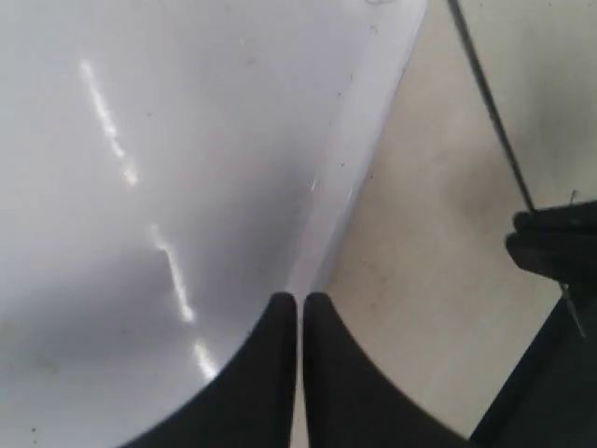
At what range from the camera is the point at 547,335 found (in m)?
0.316

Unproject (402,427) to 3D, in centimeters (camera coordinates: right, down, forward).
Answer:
(1.4, 3.0, 6.3)

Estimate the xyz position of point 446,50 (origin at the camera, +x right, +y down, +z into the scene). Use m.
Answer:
(0.080, -0.081, 0.247)

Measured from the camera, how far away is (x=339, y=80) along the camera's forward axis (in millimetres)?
192

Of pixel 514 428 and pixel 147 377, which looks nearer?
pixel 147 377

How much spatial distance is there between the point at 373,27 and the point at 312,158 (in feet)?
0.232

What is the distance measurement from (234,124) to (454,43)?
15.4 cm

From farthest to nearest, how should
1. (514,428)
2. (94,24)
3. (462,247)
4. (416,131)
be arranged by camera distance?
1. (514,428)
2. (462,247)
3. (416,131)
4. (94,24)

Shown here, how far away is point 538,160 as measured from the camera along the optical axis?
312 millimetres

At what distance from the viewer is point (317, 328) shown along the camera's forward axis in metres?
0.096

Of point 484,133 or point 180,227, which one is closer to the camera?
point 180,227

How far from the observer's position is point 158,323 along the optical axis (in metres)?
0.143

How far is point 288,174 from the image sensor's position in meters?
0.173

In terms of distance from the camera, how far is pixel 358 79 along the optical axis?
0.652 ft

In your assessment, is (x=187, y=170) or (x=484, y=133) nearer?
(x=187, y=170)

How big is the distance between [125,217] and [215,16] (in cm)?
7.3

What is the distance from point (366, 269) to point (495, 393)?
0.460 ft

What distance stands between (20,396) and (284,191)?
10.1cm

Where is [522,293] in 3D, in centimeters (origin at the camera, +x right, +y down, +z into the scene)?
(14.5, 5.8, 29.9)

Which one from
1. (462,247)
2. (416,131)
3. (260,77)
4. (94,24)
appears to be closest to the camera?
(94,24)

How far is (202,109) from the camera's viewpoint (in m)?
0.152

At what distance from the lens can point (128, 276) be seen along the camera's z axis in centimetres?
13.7

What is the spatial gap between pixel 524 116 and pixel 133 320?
0.889ft
